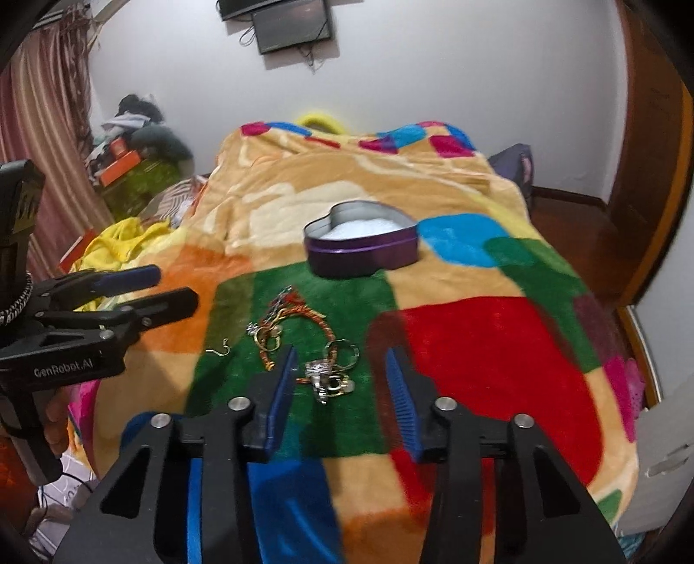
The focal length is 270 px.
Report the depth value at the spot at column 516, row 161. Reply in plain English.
From the lens, the spot at column 516, row 161 is about 1037 mm away.
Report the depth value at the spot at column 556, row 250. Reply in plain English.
From the lens, the spot at column 556, row 250 is about 1005 mm away.
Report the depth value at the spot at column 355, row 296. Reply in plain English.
From the lens, the spot at column 355, row 296 is about 209 mm away.
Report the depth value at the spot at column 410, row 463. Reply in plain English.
From the lens, the spot at column 410, row 463 is about 114 mm away.
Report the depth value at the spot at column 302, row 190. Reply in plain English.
From the lens, the spot at column 302, row 190 is about 375 mm away.
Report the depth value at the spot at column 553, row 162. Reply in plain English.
From the lens, the spot at column 553, row 162 is about 1156 mm away.
